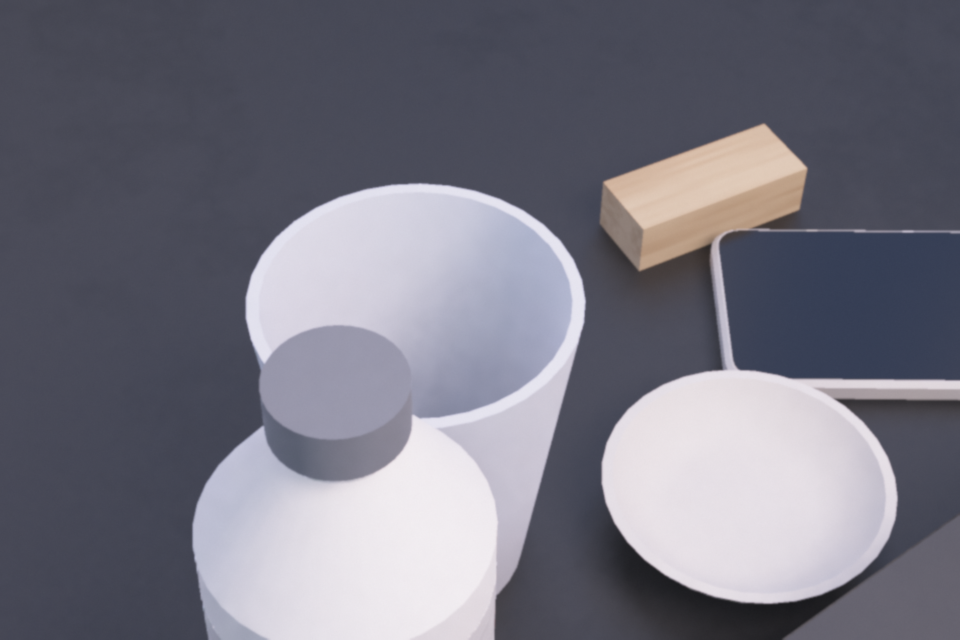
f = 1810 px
When the point at (922, 595) and the block at (701, 196) are compared by camera distance, the farther is the block at (701, 196).
When the bowl at (749, 486) and the point at (940, 130) are compared by camera distance, the farther is the point at (940, 130).
When the point at (955, 383) and the bottle at (345, 508) are compared by camera distance, the farther is the point at (955, 383).
When the point at (490, 585) and the point at (138, 369) are compared by camera distance, the farther is the point at (138, 369).
When the point at (217, 371) and the point at (372, 437) are compared by camera distance, the farther is the point at (217, 371).
